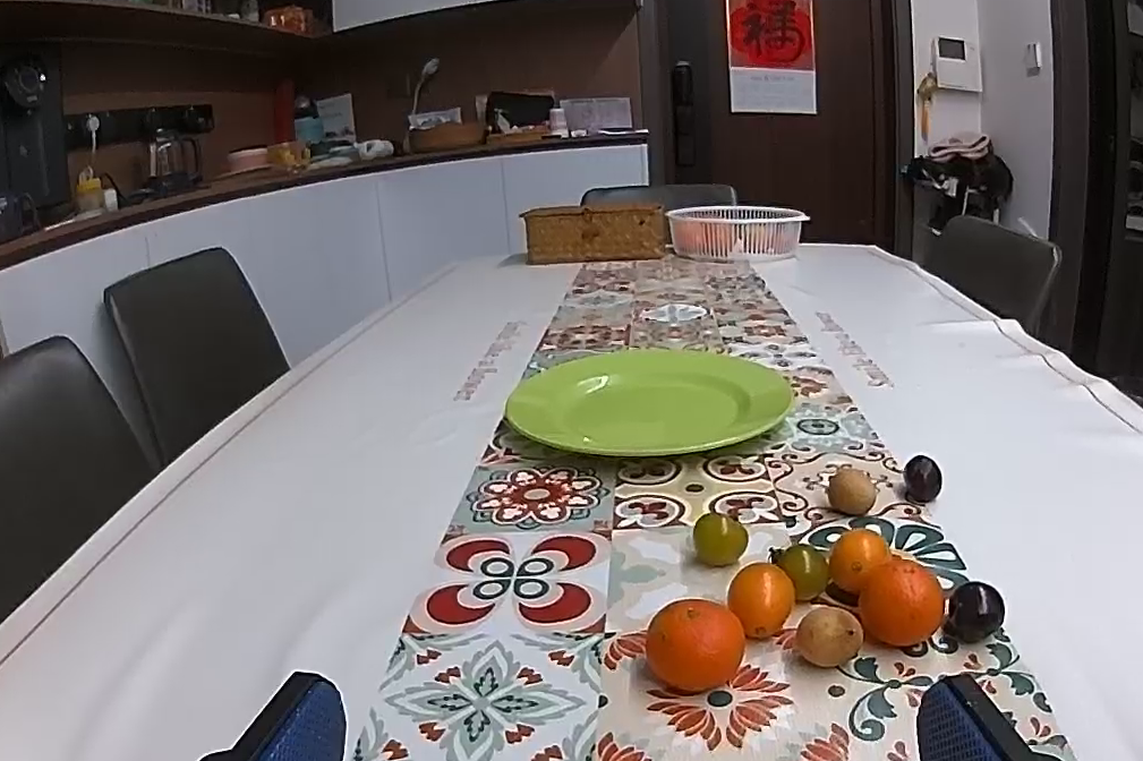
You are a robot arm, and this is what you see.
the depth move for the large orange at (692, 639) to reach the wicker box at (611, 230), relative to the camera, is farther
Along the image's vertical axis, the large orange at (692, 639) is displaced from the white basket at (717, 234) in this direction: down.
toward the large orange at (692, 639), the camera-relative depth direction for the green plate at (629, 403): closer
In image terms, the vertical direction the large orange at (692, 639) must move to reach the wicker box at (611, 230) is up.
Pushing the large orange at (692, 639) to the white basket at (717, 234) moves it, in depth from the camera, farther
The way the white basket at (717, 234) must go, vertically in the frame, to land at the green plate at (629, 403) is down.
